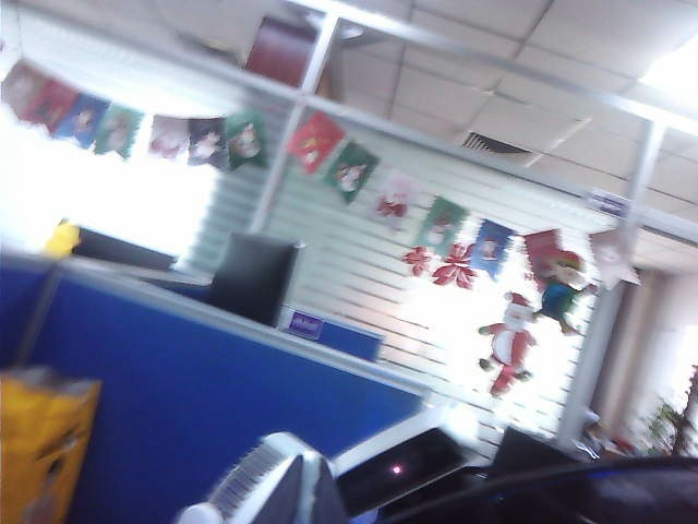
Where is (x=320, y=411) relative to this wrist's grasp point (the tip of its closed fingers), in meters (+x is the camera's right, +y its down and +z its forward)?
(-0.044, 0.167, 0.593)

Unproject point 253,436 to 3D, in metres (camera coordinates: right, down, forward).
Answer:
(-0.144, 0.237, 0.683)

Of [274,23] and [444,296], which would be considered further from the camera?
[274,23]

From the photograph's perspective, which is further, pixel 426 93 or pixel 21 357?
pixel 426 93

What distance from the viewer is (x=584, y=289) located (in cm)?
183.8

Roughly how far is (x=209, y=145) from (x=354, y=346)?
0.916m

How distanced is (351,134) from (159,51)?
78.0 centimetres

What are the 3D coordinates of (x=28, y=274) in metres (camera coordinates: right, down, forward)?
(-0.437, 0.015, 0.661)

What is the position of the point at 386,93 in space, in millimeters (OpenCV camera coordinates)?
(166, -990, 2888)

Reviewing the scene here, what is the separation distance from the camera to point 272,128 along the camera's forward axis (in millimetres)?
1884

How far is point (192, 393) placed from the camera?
0.688 metres

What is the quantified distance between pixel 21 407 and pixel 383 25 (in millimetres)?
1913

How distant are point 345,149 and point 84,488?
1.474 m

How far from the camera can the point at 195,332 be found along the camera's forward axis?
2.286 ft

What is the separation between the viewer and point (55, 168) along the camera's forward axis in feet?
6.138

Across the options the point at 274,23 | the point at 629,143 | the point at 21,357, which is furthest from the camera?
the point at 629,143

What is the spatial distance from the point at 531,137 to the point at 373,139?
1.367 m

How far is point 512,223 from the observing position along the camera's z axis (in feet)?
6.142

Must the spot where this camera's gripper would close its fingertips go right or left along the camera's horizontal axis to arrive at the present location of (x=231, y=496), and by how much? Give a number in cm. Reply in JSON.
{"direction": "left", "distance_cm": 12.1}

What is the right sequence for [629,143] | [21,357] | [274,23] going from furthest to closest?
[629,143] → [274,23] → [21,357]

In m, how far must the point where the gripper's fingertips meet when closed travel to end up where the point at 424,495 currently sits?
0.157

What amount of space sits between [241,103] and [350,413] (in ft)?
4.930

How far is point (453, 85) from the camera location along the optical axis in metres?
2.615

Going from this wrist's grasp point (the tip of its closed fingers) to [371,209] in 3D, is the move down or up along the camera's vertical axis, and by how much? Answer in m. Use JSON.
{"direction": "up", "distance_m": 0.245}

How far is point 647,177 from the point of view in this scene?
1994mm

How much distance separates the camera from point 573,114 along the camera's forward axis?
2.524 m

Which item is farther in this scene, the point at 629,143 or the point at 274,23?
the point at 629,143
